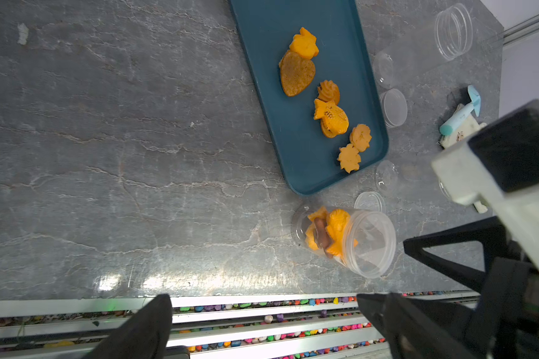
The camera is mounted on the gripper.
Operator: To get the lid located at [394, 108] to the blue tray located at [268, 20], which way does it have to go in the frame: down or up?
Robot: up
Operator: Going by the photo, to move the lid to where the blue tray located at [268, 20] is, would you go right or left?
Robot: left
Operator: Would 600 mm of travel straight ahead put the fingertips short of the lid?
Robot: no
